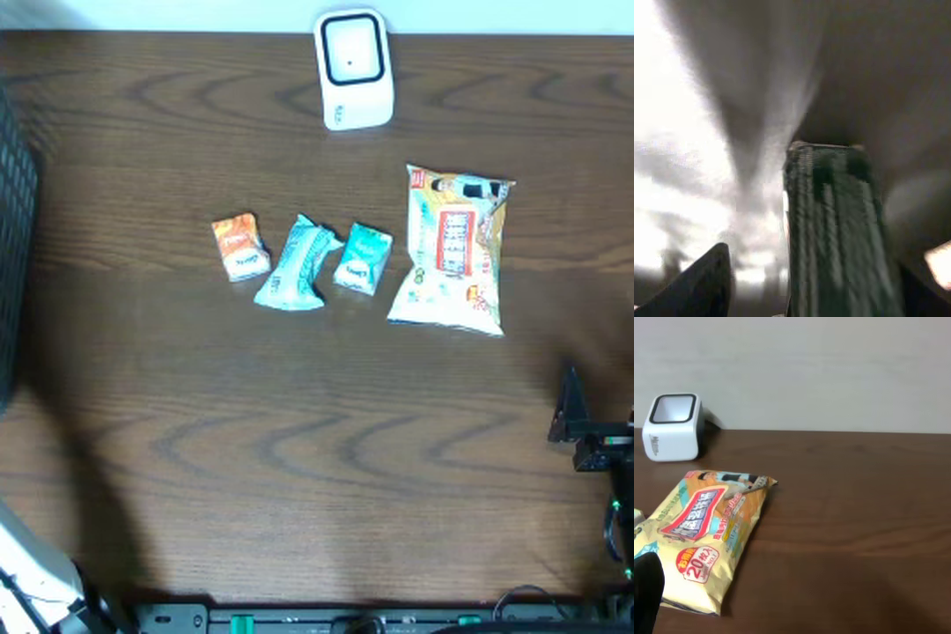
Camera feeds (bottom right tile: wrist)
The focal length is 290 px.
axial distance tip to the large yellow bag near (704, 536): 16.0 cm
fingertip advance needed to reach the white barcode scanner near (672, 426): 37.8 cm
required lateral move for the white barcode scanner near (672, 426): Left
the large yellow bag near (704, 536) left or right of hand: Left
